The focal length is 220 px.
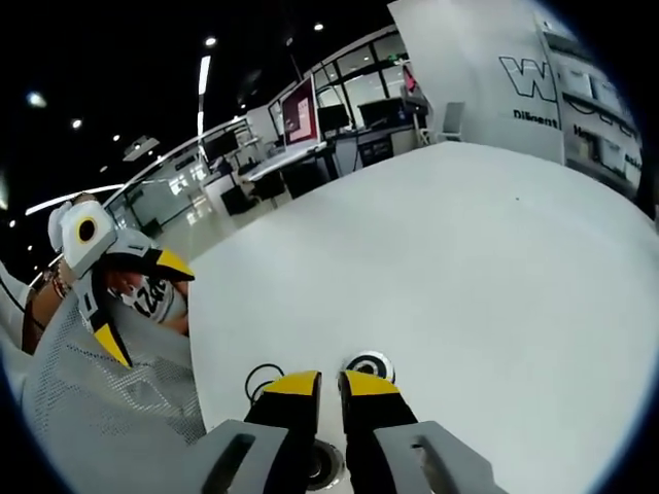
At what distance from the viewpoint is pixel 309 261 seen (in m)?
0.317

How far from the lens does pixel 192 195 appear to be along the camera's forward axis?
4134mm

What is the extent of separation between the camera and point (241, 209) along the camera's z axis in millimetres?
3396

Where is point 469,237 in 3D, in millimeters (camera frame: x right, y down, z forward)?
(191, -38, 260)

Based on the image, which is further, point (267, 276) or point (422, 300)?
point (267, 276)

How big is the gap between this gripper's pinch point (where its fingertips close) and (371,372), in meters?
0.035

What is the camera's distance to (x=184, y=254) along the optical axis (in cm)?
271.0

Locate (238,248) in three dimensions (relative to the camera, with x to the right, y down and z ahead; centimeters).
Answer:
(-20.0, -3.4, 43.6)

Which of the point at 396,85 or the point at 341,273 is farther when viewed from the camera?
the point at 396,85

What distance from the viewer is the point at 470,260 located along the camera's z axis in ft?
0.740

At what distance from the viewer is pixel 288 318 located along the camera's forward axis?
238 mm

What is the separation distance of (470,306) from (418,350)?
7.1 centimetres

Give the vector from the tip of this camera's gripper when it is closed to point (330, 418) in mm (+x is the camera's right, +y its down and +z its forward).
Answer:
(-5, 57, 13)

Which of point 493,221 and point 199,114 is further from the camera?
point 199,114

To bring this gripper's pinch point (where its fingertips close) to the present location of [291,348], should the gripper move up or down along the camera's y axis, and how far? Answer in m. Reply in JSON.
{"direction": "down", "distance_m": 0.022}

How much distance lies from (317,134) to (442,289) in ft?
1.886

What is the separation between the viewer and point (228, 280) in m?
0.344

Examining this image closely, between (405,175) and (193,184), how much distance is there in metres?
5.172

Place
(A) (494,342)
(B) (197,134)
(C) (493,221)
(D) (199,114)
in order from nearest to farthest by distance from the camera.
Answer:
(A) (494,342), (C) (493,221), (D) (199,114), (B) (197,134)

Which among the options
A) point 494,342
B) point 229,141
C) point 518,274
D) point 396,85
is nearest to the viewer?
point 494,342

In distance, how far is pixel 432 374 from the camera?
0.144 metres

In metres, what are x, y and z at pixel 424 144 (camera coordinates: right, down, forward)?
(1.008, -1.303, 1.956)

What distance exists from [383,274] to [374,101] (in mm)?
3401

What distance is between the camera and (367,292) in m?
0.237

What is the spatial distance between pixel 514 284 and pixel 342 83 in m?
4.358

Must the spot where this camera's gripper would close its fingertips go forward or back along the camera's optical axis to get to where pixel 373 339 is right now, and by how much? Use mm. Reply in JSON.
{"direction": "forward", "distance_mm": 63}

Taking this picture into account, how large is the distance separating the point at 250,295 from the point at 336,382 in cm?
18.3
